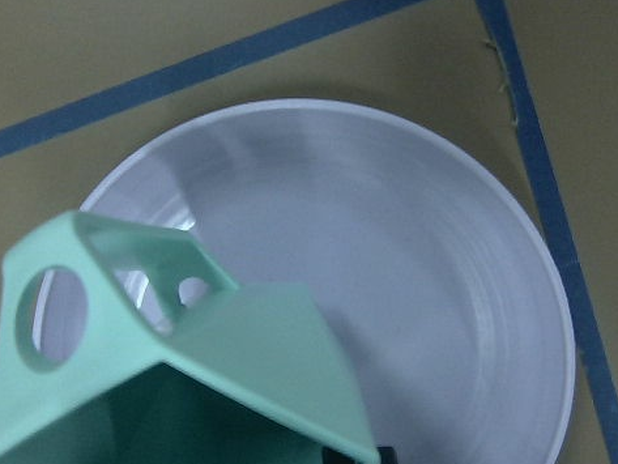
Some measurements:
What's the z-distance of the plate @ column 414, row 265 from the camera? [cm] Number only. 23.5
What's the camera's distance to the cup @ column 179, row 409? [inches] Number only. 8.2
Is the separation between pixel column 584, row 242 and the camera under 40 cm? yes
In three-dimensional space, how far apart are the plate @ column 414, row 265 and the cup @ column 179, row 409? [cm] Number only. 10.3
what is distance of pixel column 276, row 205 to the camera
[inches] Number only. 9.3
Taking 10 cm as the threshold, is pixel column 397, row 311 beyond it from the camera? yes
